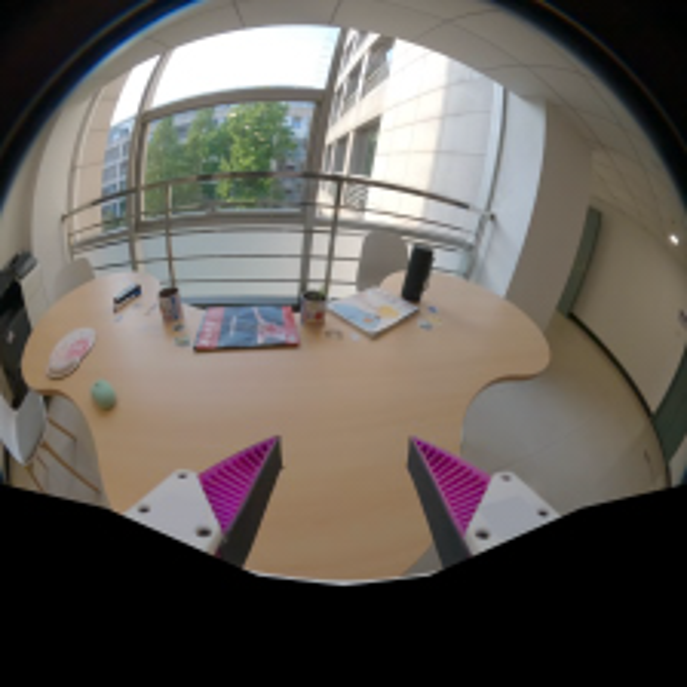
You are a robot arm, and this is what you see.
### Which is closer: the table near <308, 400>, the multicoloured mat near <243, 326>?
the table

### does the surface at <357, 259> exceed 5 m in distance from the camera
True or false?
false

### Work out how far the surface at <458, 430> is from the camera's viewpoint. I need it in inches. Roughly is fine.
20 in

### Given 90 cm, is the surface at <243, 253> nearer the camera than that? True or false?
false

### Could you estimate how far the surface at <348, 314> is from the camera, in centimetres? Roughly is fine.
82 cm

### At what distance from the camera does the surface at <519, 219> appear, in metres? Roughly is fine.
1.64 m

